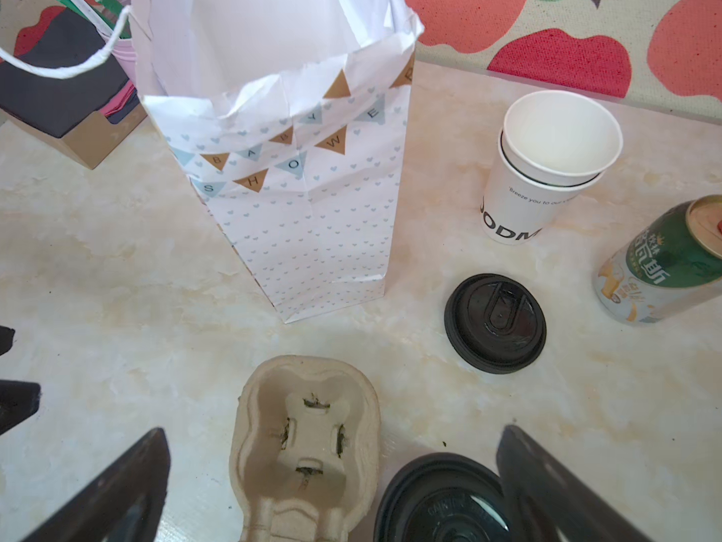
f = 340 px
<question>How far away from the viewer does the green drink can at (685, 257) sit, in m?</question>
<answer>Roughly 0.266 m.</answer>
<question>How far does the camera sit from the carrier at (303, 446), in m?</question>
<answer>Roughly 0.282 m.</answer>
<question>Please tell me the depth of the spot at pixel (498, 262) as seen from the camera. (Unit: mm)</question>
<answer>Roughly 380 mm.</answer>
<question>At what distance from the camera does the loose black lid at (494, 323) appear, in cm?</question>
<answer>Roughly 32.8 cm.</answer>
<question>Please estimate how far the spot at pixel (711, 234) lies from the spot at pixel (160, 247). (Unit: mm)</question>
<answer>Roughly 517 mm.</answer>
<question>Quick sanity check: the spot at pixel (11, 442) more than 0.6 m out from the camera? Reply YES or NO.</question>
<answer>NO.</answer>
